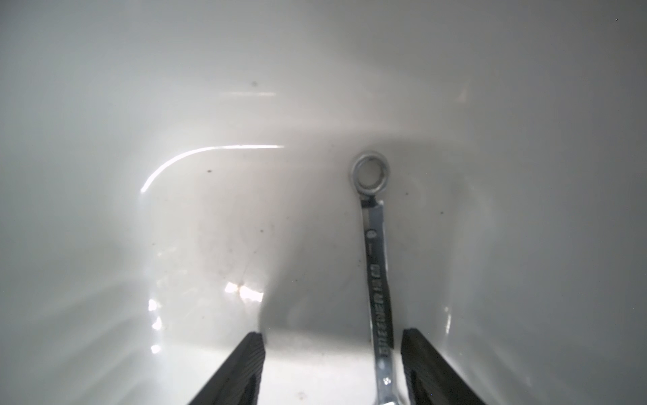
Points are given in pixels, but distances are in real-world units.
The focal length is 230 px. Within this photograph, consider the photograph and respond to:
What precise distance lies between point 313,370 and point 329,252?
5.4 cm

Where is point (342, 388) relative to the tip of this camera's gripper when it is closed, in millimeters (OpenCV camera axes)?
(8, 28, 11)

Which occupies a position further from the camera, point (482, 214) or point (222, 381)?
point (482, 214)

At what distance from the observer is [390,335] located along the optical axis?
10.0 centimetres

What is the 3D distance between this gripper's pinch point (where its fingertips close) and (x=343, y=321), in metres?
0.010

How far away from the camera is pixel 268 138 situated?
81 mm

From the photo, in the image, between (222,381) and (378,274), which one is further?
(378,274)

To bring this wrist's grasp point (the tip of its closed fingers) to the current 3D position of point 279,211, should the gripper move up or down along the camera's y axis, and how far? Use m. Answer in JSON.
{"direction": "up", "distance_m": 0.049}

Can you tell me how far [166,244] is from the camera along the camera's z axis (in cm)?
9.2

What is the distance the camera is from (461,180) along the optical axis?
88 mm

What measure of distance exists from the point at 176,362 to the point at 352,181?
0.111 m

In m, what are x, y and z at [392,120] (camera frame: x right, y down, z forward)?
(0.025, -0.029, 0.082)

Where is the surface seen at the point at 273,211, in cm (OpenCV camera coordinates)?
(-2.0, 0.1, 8.9)

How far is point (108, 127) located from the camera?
7.8 cm

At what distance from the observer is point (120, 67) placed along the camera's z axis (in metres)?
0.074

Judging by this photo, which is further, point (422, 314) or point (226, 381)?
point (422, 314)

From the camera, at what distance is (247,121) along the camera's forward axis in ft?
0.260

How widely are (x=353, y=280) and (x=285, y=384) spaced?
58 mm

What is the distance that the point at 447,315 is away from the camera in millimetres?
99

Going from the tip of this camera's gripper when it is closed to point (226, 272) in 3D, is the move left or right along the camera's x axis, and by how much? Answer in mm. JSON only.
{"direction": "left", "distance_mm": 42}

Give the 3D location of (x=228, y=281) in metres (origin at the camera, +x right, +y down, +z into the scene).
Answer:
(-0.041, 0.029, 0.096)

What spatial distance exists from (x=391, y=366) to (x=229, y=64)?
0.130 metres

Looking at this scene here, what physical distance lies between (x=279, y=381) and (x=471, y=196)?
4.45 inches

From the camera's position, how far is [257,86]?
3.03 inches

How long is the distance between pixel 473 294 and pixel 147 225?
0.136 meters
